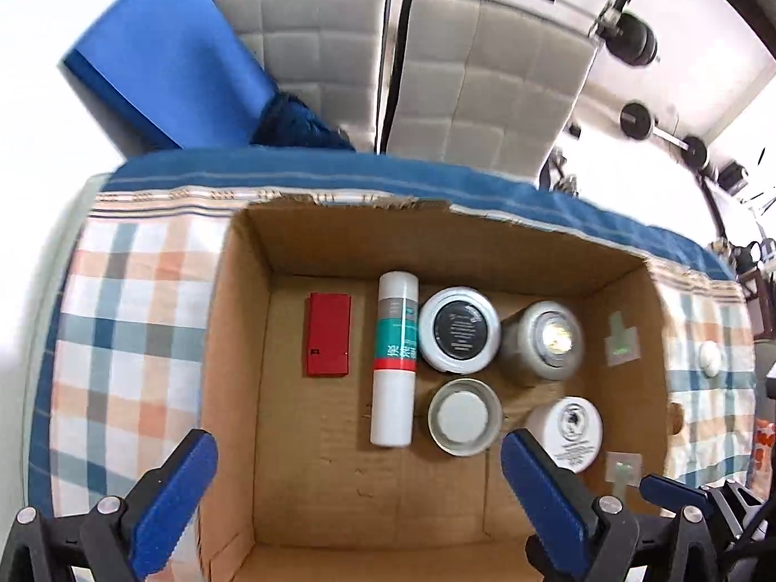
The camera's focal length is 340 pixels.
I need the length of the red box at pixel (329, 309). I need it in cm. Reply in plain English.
The physical length of the red box at pixel (329, 309) comes to roughly 7.3 centimetres.

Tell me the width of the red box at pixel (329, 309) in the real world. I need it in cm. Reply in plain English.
Edge to edge, the red box at pixel (329, 309) spans 3.7 centimetres.

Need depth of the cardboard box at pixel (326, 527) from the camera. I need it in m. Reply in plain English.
The cardboard box at pixel (326, 527) is at a depth of 0.263 metres.

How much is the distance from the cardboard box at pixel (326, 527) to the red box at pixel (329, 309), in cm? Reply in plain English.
The Euclidean distance from the cardboard box at pixel (326, 527) to the red box at pixel (329, 309) measures 19.2 centimetres.

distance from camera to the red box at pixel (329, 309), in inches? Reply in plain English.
The red box at pixel (329, 309) has a depth from the camera of 11.8 inches.

